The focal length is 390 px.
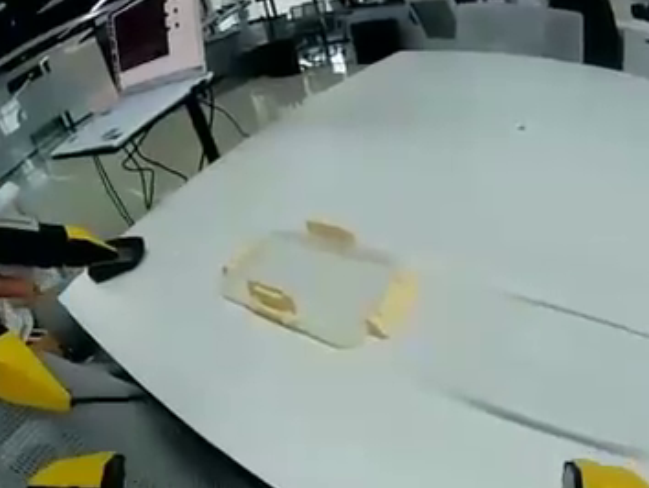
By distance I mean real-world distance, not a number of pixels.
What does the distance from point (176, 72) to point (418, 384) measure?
2.422 ft

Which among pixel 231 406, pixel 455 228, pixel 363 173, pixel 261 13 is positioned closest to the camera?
pixel 231 406

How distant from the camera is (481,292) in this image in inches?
12.33

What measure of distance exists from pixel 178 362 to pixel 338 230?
198 millimetres

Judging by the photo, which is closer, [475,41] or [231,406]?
[231,406]

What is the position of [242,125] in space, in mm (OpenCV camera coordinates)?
(-743, -1086, 3367)

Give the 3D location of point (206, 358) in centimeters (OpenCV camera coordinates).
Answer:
(-10.8, 10.2, 32.7)

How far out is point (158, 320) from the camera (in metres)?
0.38

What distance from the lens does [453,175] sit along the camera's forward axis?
0.47 meters

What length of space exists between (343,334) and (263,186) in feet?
1.05

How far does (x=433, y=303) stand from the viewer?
0.32 m

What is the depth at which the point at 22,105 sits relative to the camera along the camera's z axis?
4.00 metres

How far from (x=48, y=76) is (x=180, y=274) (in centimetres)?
592.8

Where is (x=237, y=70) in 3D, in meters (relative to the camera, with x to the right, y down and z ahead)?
(-1.170, -2.343, 4.745)

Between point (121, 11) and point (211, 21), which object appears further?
point (211, 21)

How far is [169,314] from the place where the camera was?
1.270ft

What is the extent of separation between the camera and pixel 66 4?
3.93m

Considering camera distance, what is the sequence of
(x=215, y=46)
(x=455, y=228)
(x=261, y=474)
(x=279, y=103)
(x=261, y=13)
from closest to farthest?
(x=261, y=474) < (x=455, y=228) < (x=279, y=103) < (x=215, y=46) < (x=261, y=13)

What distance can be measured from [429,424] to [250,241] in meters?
0.30

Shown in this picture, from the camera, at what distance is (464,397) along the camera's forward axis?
0.795 ft

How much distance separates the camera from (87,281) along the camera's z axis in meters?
0.49

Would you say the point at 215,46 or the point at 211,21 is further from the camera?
the point at 211,21

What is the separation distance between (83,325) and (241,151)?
431mm
